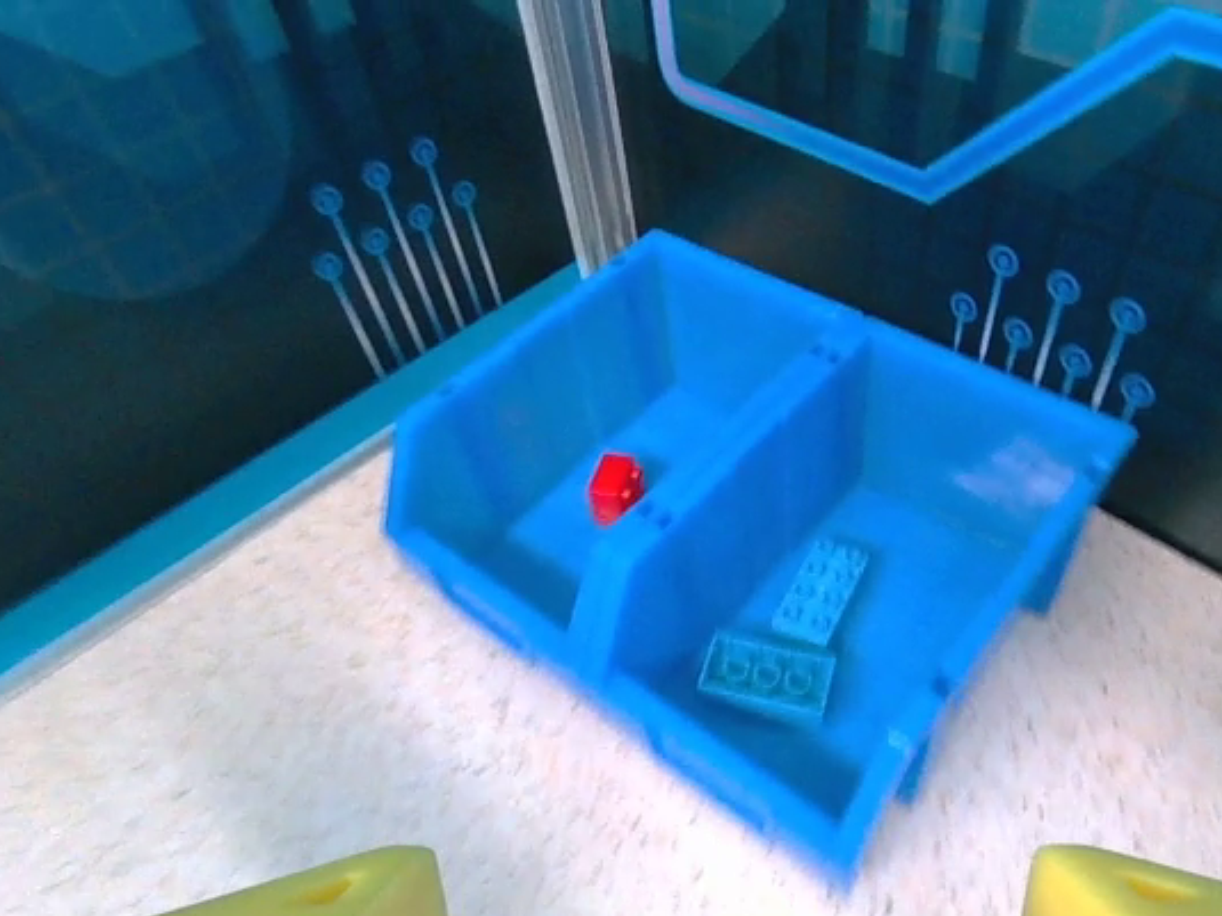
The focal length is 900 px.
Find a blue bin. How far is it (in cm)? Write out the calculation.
Position in the image: (832, 428)
Endpoints: (599, 692), (862, 319)
Span in pixels = √((862 - 599)² + (692 - 319)²) = 456 px
True span ≈ 23.8 cm
Depth = focal length · true span / span in pixels = 900 · 23.8 / 456 = 47.0 cm
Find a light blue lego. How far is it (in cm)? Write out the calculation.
Position in the image: (759, 675)
Endpoints: (705, 663), (827, 693)
Span in pixels = √((827 - 705)² + (693 - 663)²) = 126 px
True span ≈ 6.4 cm
Depth = focal length · true span / span in pixels = 900 · 6.4 / 126 = 45.7 cm
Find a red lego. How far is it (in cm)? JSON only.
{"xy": [617, 485], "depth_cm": 52.5}
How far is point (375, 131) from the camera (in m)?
0.561
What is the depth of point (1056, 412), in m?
0.429
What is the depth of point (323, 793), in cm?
45.5
